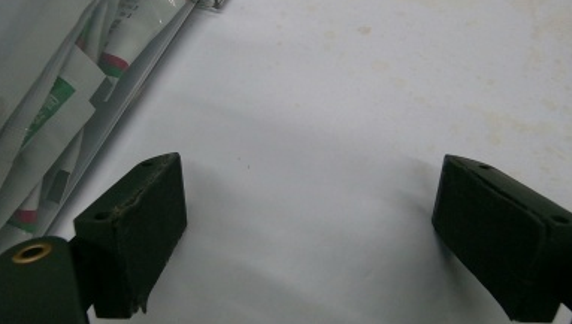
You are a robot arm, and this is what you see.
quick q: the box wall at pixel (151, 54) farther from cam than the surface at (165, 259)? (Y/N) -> Y.
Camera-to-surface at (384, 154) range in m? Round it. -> 0.11 m.
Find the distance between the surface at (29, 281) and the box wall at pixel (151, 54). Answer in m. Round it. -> 0.09 m.
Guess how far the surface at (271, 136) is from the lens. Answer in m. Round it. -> 0.12 m.
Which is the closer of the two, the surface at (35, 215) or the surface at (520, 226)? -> The surface at (520, 226).
